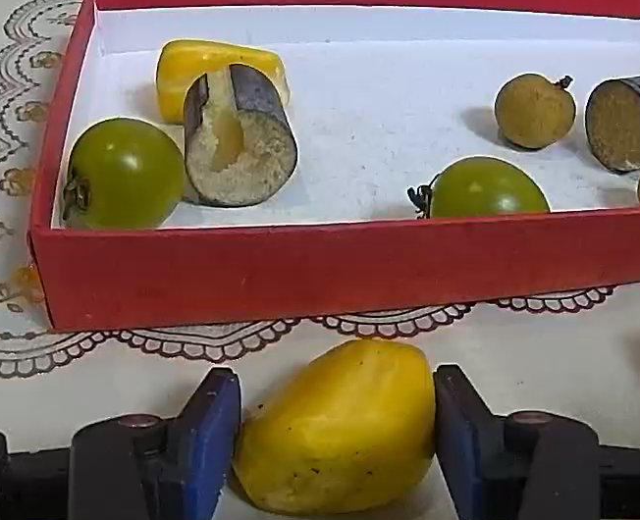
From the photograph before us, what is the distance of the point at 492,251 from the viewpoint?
0.191 metres

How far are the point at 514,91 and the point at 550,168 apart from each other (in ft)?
0.104

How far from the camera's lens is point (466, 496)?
0.105 m

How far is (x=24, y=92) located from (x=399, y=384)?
0.226 m

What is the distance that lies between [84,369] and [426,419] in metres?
0.089

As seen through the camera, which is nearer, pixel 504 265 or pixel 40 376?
pixel 40 376

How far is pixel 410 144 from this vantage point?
0.269 m

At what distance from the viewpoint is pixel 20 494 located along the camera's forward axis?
3.70 inches

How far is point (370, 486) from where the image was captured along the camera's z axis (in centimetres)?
13.6

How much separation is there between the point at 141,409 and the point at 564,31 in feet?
0.969

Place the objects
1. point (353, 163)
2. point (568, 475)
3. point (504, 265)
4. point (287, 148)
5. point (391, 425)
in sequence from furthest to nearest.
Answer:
point (353, 163) > point (287, 148) > point (504, 265) > point (391, 425) > point (568, 475)

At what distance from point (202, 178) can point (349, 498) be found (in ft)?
0.381

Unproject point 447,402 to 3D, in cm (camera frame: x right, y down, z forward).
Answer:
(2.3, 2.6, 12.9)

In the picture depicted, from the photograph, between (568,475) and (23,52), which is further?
(23,52)

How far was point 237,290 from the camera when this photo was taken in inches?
7.26

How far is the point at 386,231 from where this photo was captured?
0.584ft

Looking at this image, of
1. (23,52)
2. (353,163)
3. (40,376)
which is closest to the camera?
(40,376)

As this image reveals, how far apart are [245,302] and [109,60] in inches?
6.80

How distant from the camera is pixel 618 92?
0.842 feet

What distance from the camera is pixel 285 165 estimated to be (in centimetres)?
22.6

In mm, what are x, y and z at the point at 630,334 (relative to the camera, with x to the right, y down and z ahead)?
(90, 23, 201)

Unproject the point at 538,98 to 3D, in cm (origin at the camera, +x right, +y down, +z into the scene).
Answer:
(8.1, -5.9, 26.0)
